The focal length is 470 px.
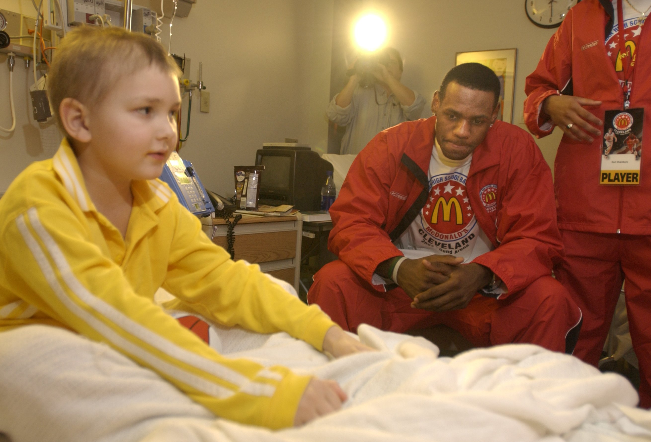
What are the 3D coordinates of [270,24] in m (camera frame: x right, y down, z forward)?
(-0.40, -1.45, 3.47)

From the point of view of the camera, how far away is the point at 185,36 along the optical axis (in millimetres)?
2885

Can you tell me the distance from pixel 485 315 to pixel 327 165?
1536 mm

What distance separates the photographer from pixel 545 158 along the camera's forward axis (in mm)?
2992

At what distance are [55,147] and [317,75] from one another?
2.09m

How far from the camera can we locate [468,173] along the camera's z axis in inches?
65.7

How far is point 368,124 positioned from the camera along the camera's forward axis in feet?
11.5

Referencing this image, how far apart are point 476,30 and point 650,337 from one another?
2438mm

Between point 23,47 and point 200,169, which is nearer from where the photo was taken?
point 23,47

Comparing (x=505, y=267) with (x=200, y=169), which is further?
(x=200, y=169)

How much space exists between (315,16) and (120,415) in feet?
11.9

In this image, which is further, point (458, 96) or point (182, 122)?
point (182, 122)

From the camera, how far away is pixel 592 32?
5.43 feet

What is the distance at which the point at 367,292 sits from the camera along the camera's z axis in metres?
1.60

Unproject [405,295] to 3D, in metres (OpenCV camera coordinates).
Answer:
(0.28, 0.26, 1.63)

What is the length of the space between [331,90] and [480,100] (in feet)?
7.39

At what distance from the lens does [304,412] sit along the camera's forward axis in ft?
2.12

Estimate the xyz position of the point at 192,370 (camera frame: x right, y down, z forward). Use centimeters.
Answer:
(-20, 22, 70)

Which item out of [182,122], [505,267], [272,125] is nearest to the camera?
[505,267]

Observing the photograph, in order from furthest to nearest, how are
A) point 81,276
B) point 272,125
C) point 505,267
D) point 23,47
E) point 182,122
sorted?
point 272,125 > point 182,122 > point 23,47 > point 505,267 > point 81,276

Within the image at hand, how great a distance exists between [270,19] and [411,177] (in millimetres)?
2309

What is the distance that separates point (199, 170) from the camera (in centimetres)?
309

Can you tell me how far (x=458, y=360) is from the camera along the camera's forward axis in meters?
0.80
